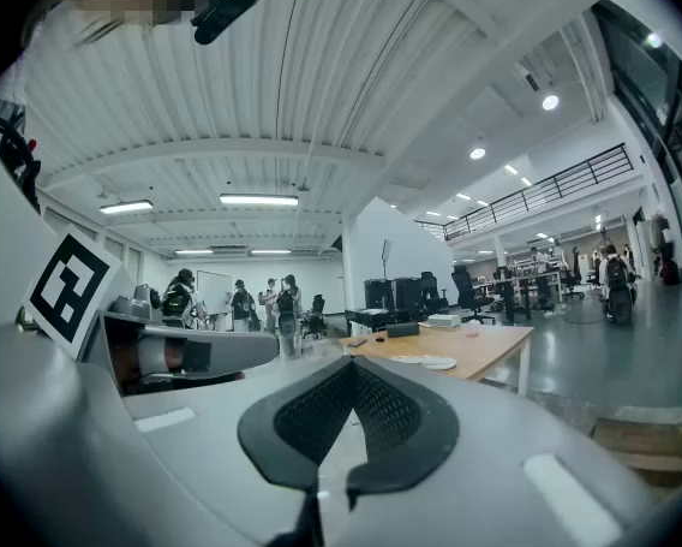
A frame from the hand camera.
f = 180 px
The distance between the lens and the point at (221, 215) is 11.1 feet.
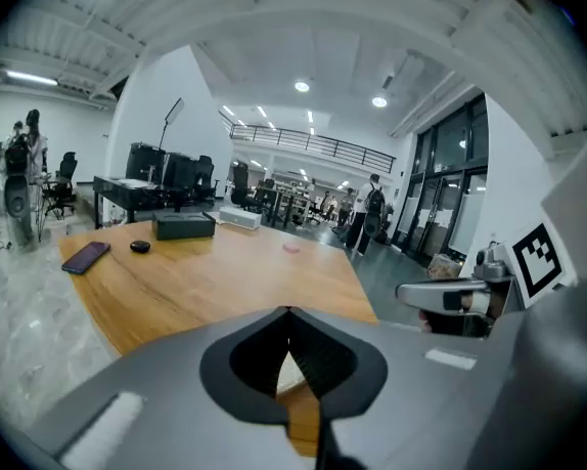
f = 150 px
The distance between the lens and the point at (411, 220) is 14.3 feet.
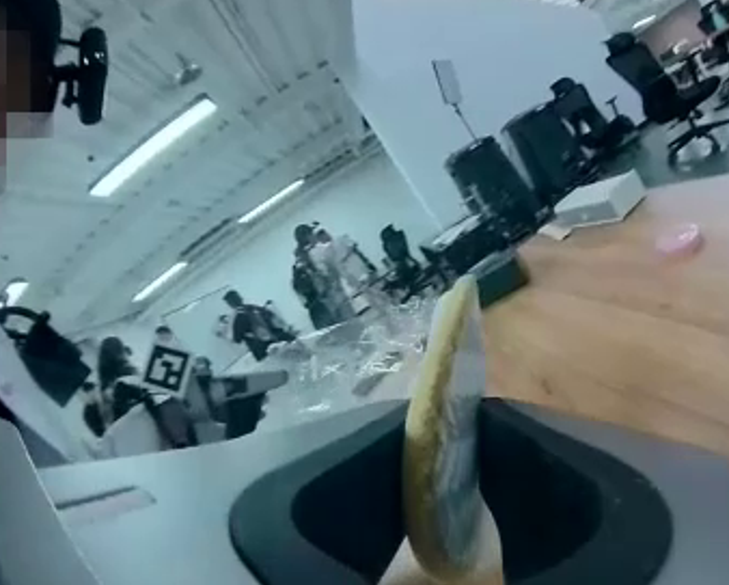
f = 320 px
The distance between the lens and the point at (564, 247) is 2.5 feet.
